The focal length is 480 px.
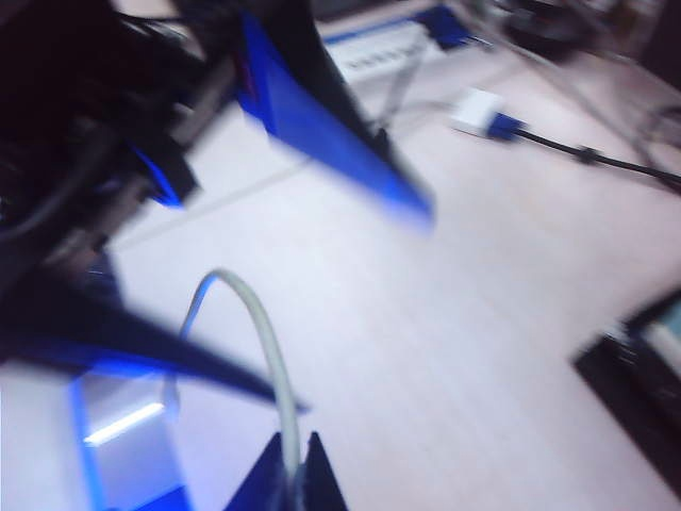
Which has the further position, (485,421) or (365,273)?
(365,273)

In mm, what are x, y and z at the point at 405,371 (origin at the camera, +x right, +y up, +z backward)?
(51, -101, -418)

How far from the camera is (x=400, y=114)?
59.5 centimetres

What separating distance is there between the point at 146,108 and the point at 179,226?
0.405 meters

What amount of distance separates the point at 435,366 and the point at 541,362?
88 millimetres

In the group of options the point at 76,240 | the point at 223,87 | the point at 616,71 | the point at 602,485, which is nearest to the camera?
the point at 76,240

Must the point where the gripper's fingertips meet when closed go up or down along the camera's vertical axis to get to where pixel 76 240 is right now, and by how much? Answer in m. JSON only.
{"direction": "up", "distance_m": 0.041}

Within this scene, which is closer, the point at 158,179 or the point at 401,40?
the point at 158,179

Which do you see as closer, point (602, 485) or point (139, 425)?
point (602, 485)

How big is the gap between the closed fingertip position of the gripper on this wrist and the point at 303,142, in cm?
9.0

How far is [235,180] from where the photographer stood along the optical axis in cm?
55.7

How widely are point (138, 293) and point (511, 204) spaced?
1.280 ft

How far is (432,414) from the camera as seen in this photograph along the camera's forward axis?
0.396 m

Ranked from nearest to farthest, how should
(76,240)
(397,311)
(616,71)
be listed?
(76,240) → (397,311) → (616,71)

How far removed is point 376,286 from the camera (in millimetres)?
466

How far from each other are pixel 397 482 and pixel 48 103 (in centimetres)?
34.5

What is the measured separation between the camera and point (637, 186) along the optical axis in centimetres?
50.5

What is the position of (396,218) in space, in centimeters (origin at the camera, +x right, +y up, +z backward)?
(5.2, 3.7, -50.9)

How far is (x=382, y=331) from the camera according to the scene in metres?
0.440

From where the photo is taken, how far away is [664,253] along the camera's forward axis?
0.459 meters

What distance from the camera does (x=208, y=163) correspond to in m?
0.576

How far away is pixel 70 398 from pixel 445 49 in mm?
568

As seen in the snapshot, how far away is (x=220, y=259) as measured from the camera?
0.499 metres

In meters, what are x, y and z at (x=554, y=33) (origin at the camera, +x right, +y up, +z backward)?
(0.258, 0.273, -0.603)

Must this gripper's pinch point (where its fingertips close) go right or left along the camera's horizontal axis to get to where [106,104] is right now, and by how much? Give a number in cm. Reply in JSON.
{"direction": "left", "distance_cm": 5.8}

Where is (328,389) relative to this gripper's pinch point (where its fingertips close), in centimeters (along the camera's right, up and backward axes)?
(-0.7, -7.9, -31.9)

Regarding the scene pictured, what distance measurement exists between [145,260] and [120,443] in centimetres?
18.3
